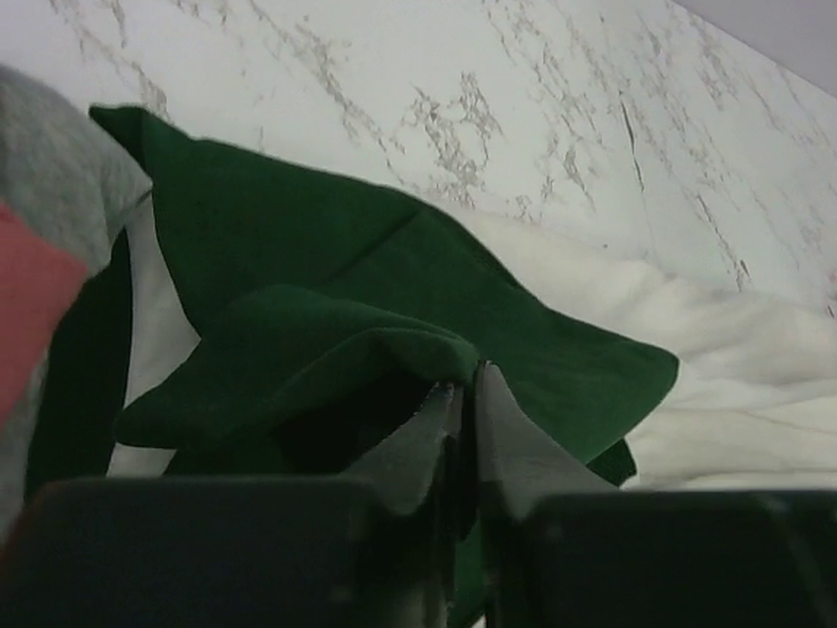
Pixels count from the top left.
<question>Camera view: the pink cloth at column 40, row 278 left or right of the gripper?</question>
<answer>Easy: left.</answer>
